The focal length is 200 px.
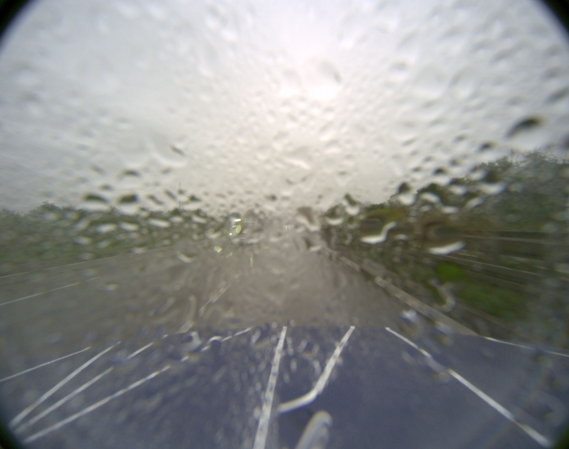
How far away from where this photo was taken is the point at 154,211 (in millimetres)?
74852

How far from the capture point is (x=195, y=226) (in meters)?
40.5

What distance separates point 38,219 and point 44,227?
2.56 m

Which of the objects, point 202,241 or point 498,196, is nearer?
point 202,241

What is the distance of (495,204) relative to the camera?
28.3m

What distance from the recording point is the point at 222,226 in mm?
53881

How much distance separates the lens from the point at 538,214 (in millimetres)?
21882

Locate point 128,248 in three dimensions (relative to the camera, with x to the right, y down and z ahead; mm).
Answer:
(-13648, 1861, 17328)

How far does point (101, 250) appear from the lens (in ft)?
55.9

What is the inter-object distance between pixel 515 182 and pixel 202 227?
51.3 m

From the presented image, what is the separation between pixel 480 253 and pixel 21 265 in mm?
18600

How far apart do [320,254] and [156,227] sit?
27522 mm

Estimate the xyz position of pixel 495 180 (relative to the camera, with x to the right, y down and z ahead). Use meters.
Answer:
(30.63, -6.82, 29.16)

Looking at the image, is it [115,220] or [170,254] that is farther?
[115,220]

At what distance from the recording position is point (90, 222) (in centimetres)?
2002

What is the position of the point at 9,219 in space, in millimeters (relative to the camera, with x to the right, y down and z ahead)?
(-20537, -562, 14841)

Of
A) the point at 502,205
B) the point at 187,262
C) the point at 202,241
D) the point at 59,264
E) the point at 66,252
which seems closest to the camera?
the point at 187,262

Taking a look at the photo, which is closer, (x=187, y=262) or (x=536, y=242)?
(x=536, y=242)

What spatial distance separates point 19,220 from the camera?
15.4 metres

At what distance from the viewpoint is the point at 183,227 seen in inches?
1479

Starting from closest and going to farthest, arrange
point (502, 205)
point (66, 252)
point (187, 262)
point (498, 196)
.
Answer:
point (187, 262) → point (66, 252) → point (502, 205) → point (498, 196)

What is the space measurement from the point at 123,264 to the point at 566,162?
43.4m

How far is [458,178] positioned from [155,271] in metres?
49.8
